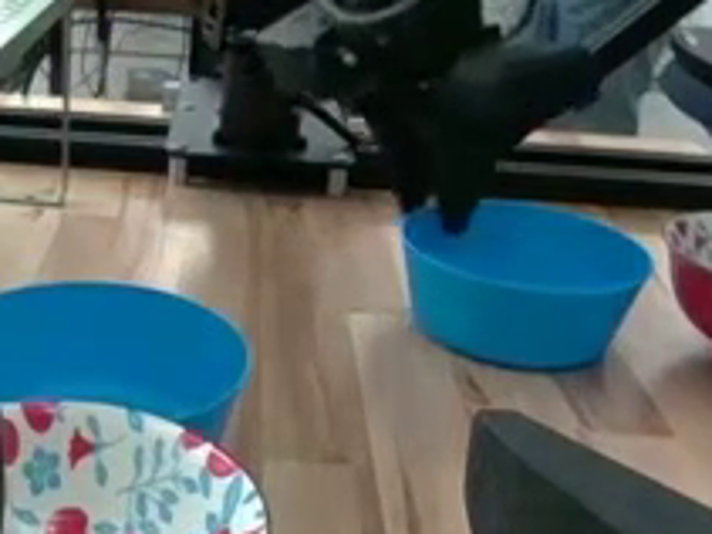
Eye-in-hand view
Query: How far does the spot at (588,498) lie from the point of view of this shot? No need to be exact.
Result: The spot at (588,498) sits about 90 millimeters away.
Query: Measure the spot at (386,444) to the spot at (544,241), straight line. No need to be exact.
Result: Around 197 millimeters.
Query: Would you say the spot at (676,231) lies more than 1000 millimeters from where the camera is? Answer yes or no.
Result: No.
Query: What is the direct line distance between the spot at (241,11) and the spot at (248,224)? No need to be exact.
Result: The distance is about 139 millimeters.
